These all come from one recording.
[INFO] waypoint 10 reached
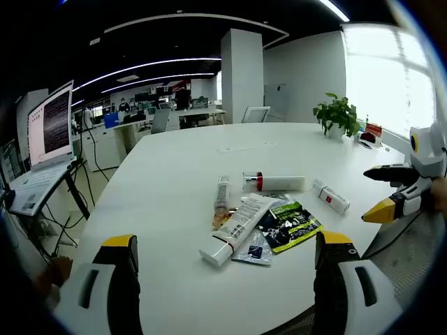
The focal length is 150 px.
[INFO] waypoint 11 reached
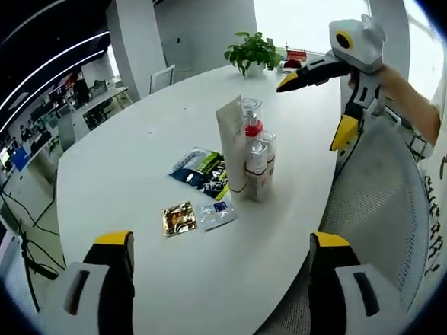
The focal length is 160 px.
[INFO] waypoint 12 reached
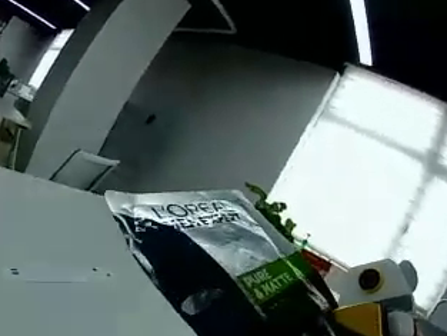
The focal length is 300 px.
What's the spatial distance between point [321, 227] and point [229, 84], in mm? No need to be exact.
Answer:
approximately 1793 mm
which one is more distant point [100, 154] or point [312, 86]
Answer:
point [100, 154]
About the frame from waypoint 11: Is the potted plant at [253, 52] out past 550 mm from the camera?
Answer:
yep
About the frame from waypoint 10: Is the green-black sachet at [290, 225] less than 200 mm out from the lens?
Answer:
nope
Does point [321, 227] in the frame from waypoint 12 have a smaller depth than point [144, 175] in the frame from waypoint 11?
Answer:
nope
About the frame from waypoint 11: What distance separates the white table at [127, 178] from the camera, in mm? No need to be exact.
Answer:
approximately 389 mm
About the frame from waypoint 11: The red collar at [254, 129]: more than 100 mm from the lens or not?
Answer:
yep
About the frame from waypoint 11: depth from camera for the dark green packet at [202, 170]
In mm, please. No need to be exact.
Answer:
approximately 368 mm
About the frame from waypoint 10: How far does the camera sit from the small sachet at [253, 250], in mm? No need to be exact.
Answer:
approximately 209 mm
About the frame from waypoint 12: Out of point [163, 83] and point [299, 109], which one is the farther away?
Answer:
point [163, 83]
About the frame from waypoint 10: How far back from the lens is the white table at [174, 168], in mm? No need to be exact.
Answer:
approximately 488 mm
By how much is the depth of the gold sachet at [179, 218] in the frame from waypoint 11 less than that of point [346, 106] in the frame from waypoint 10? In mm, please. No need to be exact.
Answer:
436 mm
